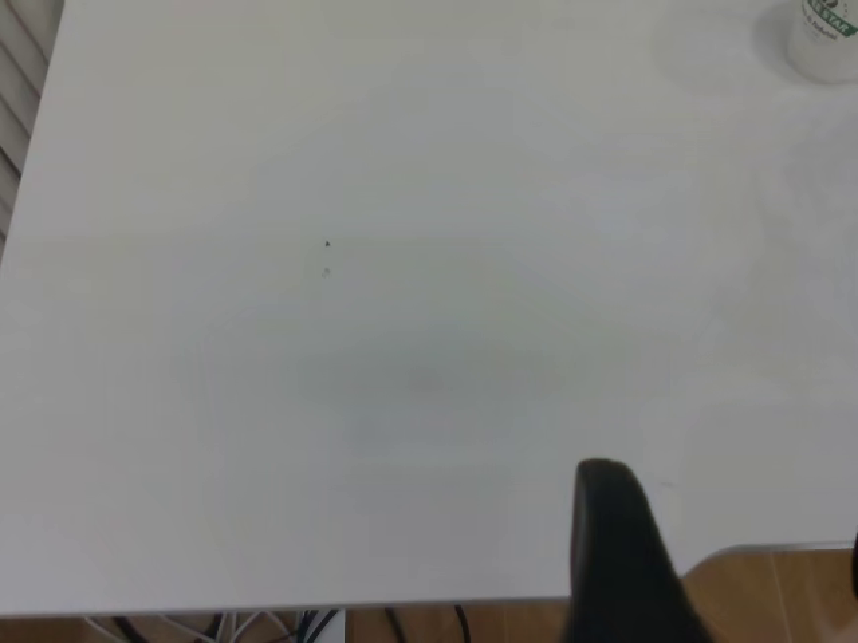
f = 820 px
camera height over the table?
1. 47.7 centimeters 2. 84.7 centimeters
1
